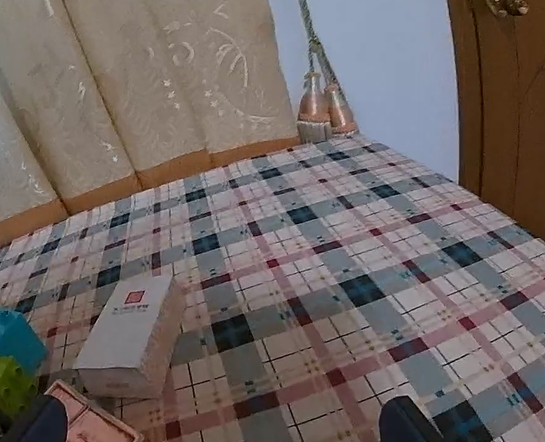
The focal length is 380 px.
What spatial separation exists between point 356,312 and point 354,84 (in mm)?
396

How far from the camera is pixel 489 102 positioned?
0.60m

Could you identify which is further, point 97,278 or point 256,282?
point 97,278

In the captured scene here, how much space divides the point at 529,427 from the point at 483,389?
0.03m

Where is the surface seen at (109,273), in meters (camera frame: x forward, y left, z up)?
(0.291, 0.134, -0.041)

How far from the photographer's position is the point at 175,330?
0.696ft

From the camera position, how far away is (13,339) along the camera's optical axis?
7.38 inches

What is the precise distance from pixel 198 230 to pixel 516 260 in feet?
0.84

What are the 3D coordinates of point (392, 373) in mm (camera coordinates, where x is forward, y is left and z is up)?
(168, -61, -71)

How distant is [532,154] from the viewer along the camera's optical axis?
2.231 feet

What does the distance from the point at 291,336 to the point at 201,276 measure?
93 millimetres

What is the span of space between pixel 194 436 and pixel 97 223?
30.2cm

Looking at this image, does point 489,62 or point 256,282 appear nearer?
point 256,282

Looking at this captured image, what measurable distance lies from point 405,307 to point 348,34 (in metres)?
0.41

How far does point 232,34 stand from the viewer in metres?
0.38

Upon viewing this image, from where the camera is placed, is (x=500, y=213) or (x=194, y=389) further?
(x=500, y=213)

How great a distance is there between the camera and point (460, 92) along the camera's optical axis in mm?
577

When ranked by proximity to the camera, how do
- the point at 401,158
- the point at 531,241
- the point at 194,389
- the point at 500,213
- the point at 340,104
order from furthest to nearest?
the point at 340,104
the point at 401,158
the point at 500,213
the point at 531,241
the point at 194,389

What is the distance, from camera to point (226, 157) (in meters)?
0.46

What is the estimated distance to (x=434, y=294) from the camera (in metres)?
0.21

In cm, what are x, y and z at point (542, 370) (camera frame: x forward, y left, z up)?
(14.8, -14.3, -6.7)

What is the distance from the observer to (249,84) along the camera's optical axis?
41.9 centimetres

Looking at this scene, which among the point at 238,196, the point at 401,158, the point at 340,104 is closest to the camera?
the point at 238,196
